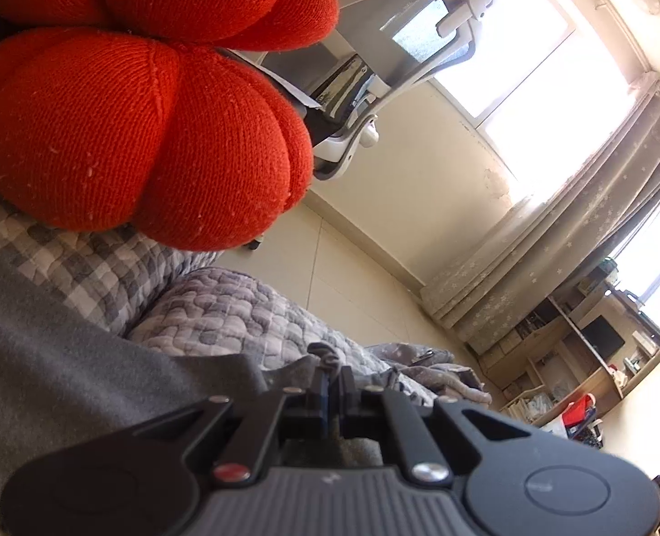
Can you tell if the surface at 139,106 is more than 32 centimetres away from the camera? No
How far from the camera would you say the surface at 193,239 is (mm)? 200 millimetres
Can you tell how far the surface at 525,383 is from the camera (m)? 2.047 metres
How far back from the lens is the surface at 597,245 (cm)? 187.7 centimetres
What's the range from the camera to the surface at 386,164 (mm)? 1959 millimetres
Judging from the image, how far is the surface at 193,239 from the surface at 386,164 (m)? 1.908 metres
